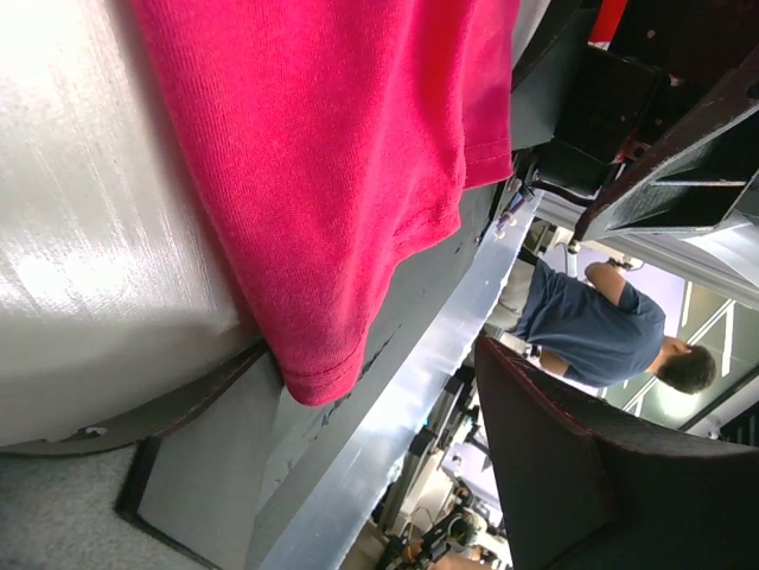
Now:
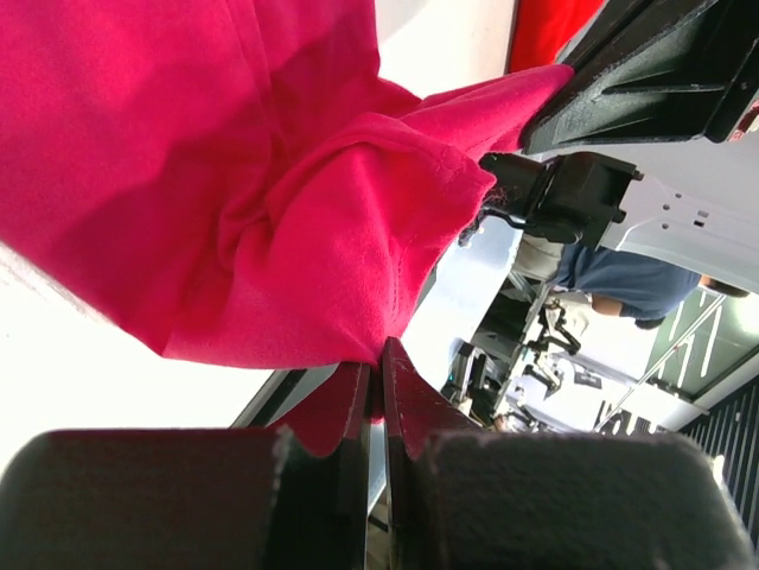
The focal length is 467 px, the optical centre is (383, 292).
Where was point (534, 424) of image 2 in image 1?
[470, 498]
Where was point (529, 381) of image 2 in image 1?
[468, 450]
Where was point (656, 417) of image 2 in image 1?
hidden
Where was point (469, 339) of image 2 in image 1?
[452, 376]
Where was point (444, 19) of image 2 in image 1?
out of view
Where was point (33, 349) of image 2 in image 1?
out of view
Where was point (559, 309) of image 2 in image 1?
hidden
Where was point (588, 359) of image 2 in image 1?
hidden
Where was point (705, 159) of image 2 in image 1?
hidden
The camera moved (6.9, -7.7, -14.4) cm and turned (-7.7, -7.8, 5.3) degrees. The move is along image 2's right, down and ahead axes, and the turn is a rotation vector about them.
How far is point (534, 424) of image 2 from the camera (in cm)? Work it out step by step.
Same point in image 1: (470, 498)
Lens distortion: small
Corrected for the turn = (470, 498) rotated by (7.7, 7.8, -5.3) degrees = (548, 421)
Disparity in x = 548 - 534 = 14 px
Pixels from centre = 548 - 383 = 165 px
Depth = (focal length × move right - pixels from centre × move ahead) / disparity = (467 × 6.9 - 165 × (-14.4)) / 14 = (3222.3 - (-2376)) / 14 = 5598.3 / 14 = 399.9 cm
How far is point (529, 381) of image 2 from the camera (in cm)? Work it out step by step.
Same point in image 1: (468, 450)
Lens distortion: small
Corrected for the turn = (468, 450) rotated by (7.7, 7.8, -5.3) degrees = (543, 376)
Disparity in x = 543 - 529 = 14 px
Pixels from centre = 543 - 383 = 160 px
Depth = (focal length × move right - pixels from centre × move ahead) / disparity = (467 × 6.9 - 160 × (-14.4)) / 14 = (3222.3 - (-2304)) / 14 = 5526.3 / 14 = 394.7 cm
